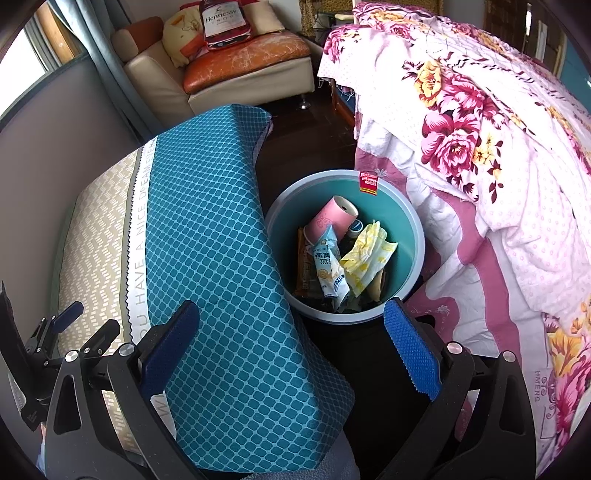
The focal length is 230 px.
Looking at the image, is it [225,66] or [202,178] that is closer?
[202,178]

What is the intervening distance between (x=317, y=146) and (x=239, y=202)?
0.895 m

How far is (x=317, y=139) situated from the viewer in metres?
1.087

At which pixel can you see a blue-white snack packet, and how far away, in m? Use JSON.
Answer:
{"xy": [329, 270], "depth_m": 0.322}

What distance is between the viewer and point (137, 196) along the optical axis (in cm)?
35.6

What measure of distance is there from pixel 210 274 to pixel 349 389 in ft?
0.851

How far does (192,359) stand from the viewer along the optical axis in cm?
21.6

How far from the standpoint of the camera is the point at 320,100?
4.019 feet

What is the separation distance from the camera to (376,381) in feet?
1.532

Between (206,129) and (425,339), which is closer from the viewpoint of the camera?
(425,339)

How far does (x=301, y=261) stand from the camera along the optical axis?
408mm

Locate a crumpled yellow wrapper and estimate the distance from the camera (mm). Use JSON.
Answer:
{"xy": [368, 257], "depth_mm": 328}

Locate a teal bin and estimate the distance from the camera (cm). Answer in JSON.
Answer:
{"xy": [408, 225], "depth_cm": 31.7}

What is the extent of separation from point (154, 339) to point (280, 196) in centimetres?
30.3

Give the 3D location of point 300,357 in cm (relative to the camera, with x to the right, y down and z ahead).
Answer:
(0.9, 11.9, 20.3)

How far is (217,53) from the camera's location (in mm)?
899

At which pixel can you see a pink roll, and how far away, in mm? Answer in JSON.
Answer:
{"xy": [332, 220], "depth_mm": 374}

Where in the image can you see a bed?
[499,155]

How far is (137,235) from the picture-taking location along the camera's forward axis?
31.4 cm

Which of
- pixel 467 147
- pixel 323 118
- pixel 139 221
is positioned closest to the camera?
pixel 467 147

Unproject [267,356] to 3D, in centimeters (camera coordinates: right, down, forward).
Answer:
(-2.4, 11.9, 20.7)

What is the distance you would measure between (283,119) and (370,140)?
88.2 cm
